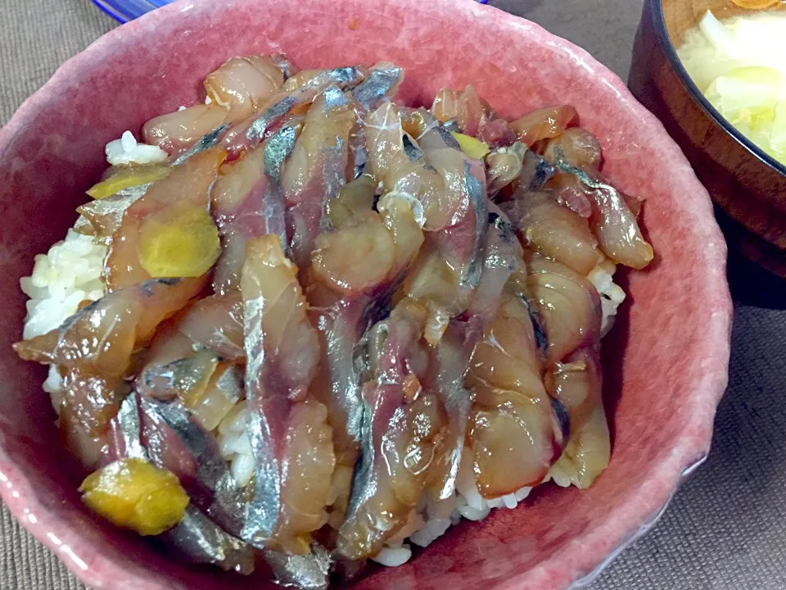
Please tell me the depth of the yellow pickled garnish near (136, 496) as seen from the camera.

Approx. 189 mm

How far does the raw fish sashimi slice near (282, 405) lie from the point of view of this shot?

Approx. 192 mm

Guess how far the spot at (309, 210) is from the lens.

Approx. 208 mm

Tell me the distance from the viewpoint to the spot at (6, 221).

Approx. 226 mm

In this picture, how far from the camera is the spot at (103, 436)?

Approx. 200 mm

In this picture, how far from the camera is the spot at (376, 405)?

Approx. 195 mm

